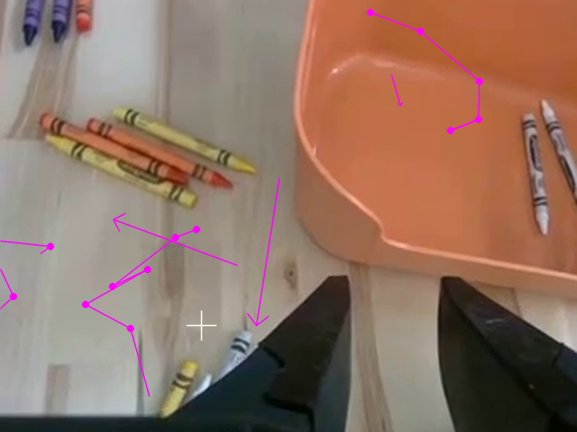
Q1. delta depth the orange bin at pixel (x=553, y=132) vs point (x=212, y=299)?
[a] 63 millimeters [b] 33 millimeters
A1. [a] 63 millimeters

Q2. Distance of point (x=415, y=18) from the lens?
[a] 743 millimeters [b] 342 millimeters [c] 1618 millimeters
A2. [b] 342 millimeters

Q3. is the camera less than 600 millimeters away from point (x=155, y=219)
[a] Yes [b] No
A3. [a] Yes

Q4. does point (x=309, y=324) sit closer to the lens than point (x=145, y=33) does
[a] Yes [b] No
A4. [a] Yes

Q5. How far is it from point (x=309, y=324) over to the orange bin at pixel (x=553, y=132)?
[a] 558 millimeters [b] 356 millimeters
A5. [b] 356 millimeters

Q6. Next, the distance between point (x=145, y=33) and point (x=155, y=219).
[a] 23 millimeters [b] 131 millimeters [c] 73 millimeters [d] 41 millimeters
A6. [b] 131 millimeters

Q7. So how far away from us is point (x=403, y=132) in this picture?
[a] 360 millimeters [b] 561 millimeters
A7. [a] 360 millimeters

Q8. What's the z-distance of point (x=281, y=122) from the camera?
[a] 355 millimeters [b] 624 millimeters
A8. [a] 355 millimeters

